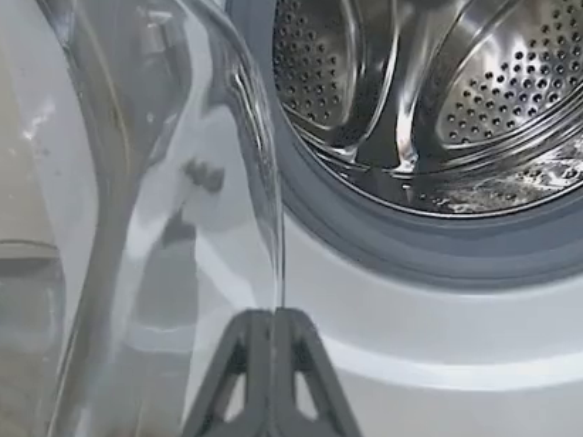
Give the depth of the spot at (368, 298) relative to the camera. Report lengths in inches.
20.0
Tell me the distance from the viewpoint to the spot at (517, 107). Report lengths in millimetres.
768
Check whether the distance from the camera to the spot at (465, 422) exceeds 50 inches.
no
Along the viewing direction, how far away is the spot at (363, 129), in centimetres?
84.8
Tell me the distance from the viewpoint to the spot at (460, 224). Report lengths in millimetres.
506
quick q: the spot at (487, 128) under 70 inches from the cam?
yes
